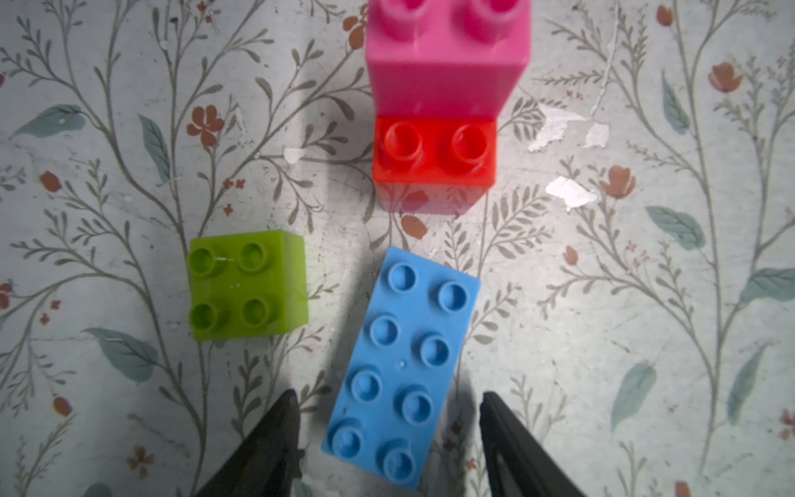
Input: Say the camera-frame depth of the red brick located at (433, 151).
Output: 7.1 cm
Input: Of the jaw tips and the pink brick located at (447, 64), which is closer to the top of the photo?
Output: The pink brick located at (447, 64)
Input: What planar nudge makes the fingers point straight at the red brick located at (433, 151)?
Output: Right 0.9 cm, then up 7.7 cm
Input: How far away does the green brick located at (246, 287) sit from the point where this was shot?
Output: 9.0 cm
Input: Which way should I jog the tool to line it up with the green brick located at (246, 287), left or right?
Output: Left
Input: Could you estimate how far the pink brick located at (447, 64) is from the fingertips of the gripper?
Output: 9.4 cm
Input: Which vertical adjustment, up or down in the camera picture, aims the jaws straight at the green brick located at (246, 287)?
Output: Up
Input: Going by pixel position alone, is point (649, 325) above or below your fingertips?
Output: Above
